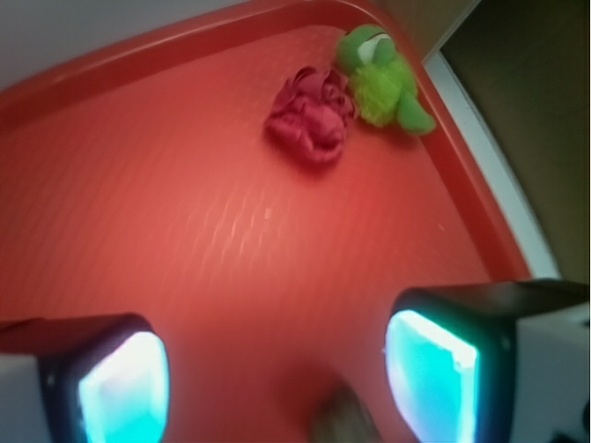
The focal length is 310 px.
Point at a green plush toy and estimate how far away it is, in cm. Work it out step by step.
Location: (382, 83)
Edges: (356, 27), (401, 126)
Size in pixels = sqrt((401 - 356)^2 + (126 - 27)^2) = 109 px
Physical size: about 6.3 cm
Distance = focal length * physical size / size in pixels = 310 * 6.3 / 109 = 17.9 cm
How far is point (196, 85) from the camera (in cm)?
18.6
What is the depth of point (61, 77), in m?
0.170
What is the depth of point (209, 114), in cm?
18.4
